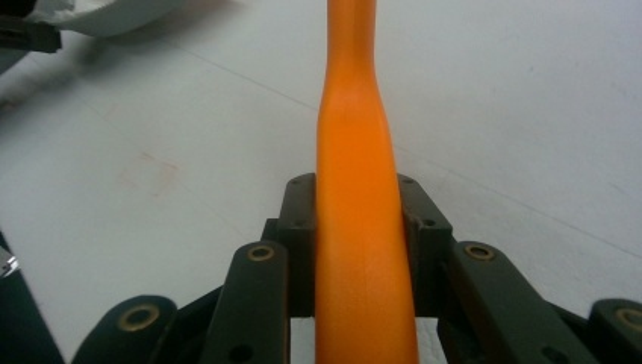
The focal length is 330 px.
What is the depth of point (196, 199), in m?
0.208
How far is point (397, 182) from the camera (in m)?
0.093
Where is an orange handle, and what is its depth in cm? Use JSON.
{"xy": [364, 310], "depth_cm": 7.2}
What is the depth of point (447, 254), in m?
0.075
